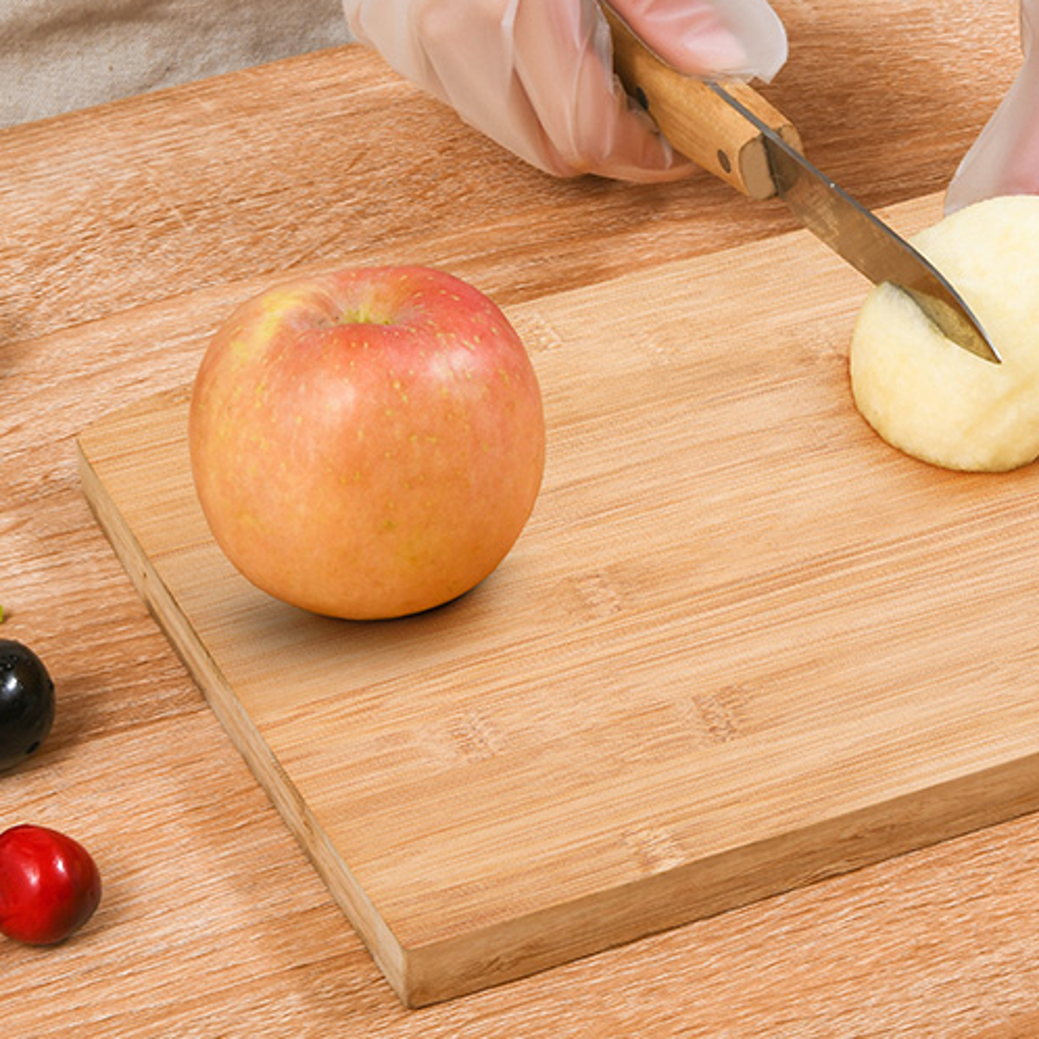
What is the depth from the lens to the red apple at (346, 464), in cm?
134.1
